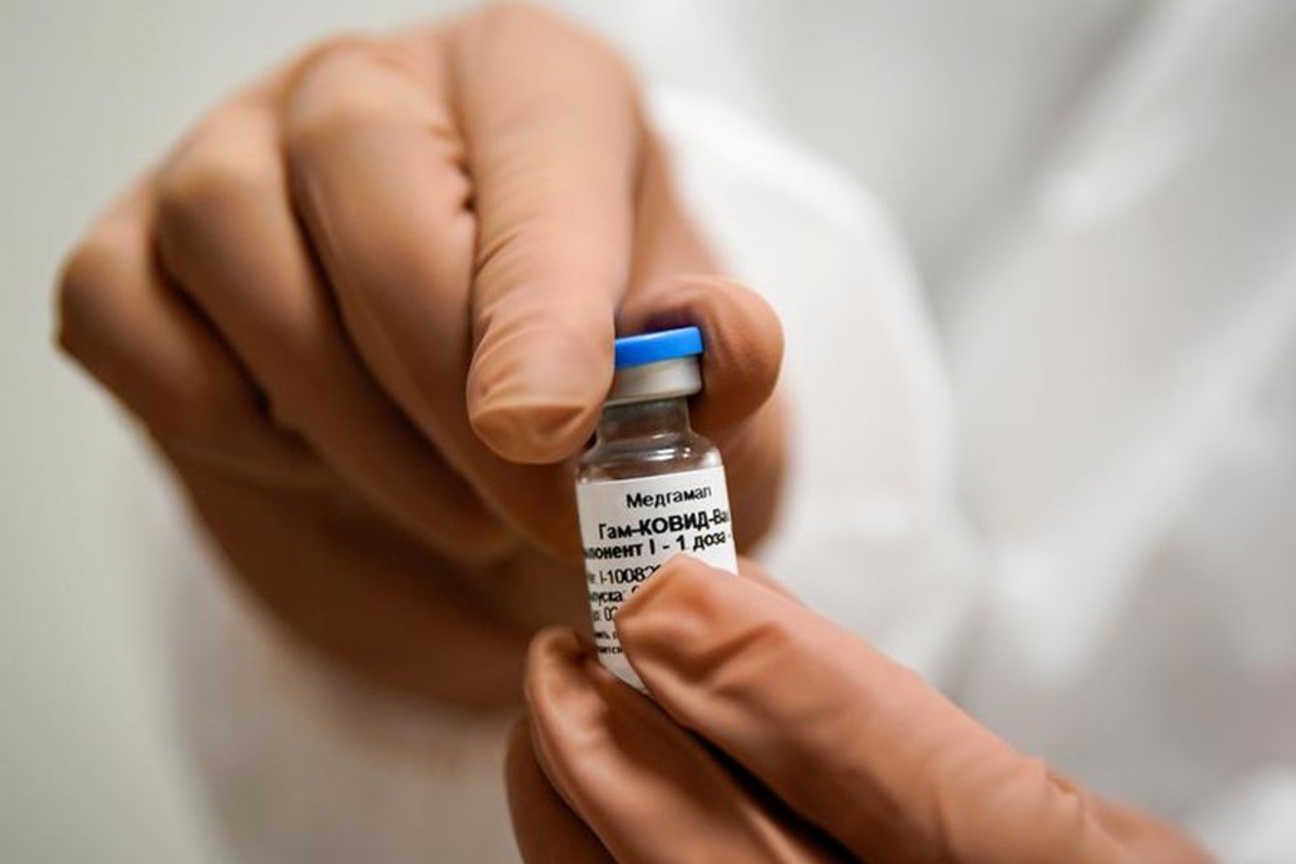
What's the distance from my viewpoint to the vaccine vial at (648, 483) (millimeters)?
176mm
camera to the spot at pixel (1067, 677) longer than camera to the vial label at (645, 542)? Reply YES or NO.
YES
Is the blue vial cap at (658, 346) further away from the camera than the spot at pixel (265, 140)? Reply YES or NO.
NO
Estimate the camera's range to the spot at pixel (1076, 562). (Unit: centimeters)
26.4cm
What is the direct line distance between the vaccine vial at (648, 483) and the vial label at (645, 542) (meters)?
0.007m
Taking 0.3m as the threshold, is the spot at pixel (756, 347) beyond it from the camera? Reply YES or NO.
NO
